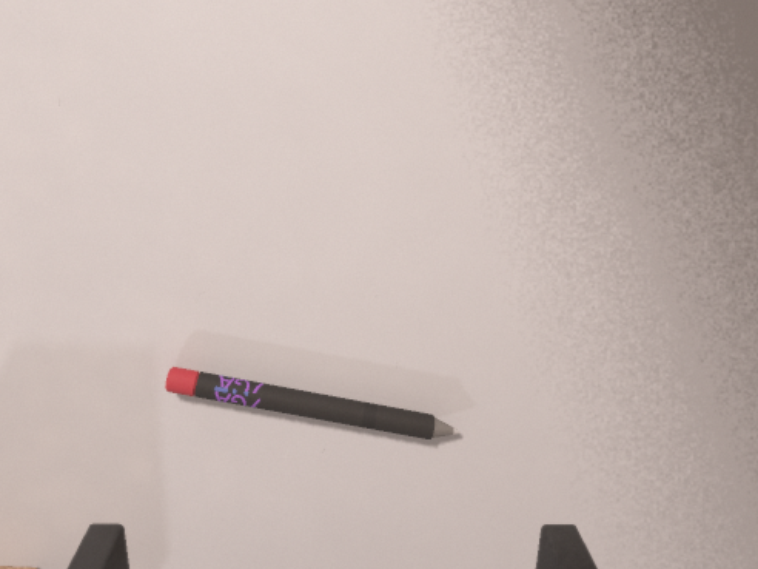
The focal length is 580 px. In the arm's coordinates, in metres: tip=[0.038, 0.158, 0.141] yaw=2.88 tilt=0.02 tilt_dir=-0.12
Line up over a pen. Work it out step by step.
Pen: at (305, 404)
Where the gripper would land: (340, 274)
Gap right in the picture ≈ -0.013 m
Gap up in the picture ≈ -0.054 m
Picture right, in the arm's axes = (cos(yaw), sin(yaw)) = (cos(2.88), sin(2.88)) = (-0.966, 0.259)
Picture up, in the arm's axes = (-sin(yaw), cos(yaw)) = (-0.259, -0.966)
Move = gap right × picture right + gap up × picture up = -0.013 × (-0.966, 0.259) + (-0.054) × (-0.259, -0.966) = (0.027, 0.049) m
Goal = tip + move = (0.038, 0.158) + (0.027, 0.049) = (0.065, 0.207) m
Length of the move = √(0.027² + 0.049²) = 0.056 m
Lined up before the move (within 0.02 m)? 0.056 ≥ 0.02, so no
